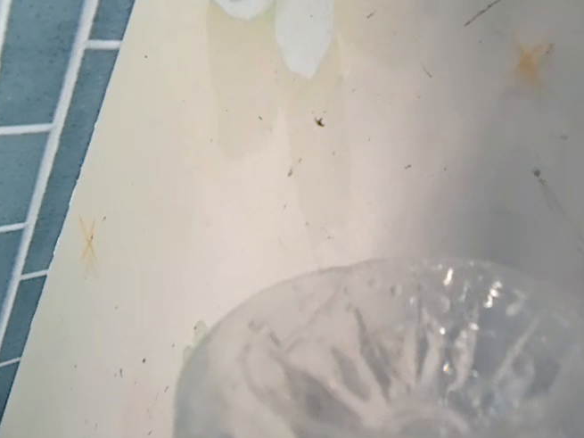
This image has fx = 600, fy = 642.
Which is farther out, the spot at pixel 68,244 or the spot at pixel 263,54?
The spot at pixel 68,244
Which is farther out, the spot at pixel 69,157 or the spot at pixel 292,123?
The spot at pixel 69,157
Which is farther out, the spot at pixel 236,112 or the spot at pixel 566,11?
The spot at pixel 236,112
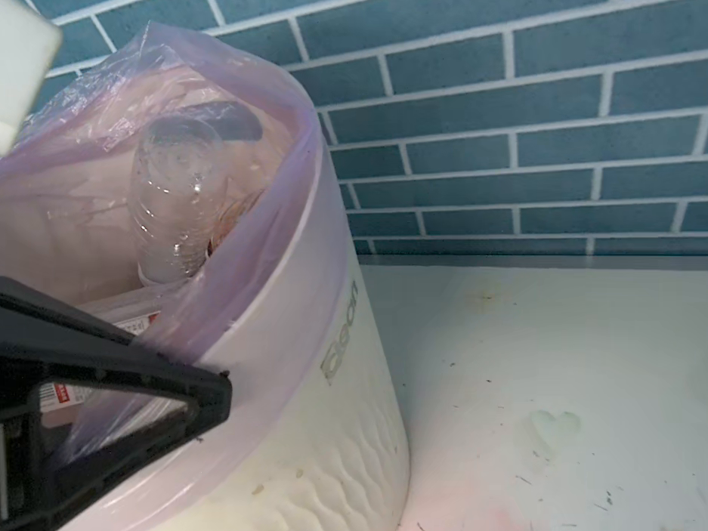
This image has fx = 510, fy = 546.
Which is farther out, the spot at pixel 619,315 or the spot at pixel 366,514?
The spot at pixel 619,315
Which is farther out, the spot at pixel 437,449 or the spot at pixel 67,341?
The spot at pixel 437,449
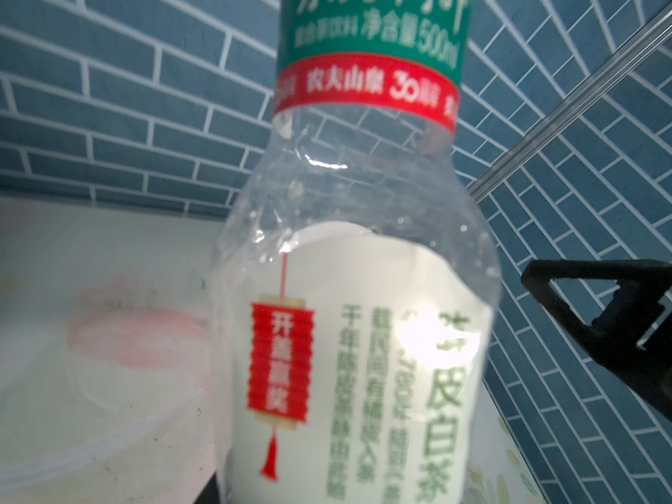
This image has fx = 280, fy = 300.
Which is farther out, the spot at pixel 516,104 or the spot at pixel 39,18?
The spot at pixel 516,104
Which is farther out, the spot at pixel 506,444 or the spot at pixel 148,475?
The spot at pixel 506,444
